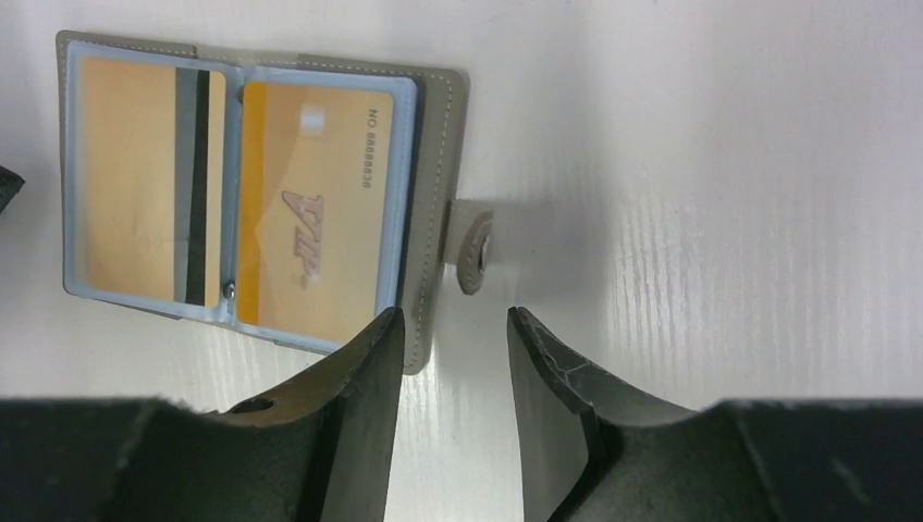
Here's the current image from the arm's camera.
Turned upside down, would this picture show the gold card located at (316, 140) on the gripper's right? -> Yes.
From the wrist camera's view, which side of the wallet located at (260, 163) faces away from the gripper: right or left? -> Left.
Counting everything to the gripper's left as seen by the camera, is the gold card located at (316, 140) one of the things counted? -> Yes.
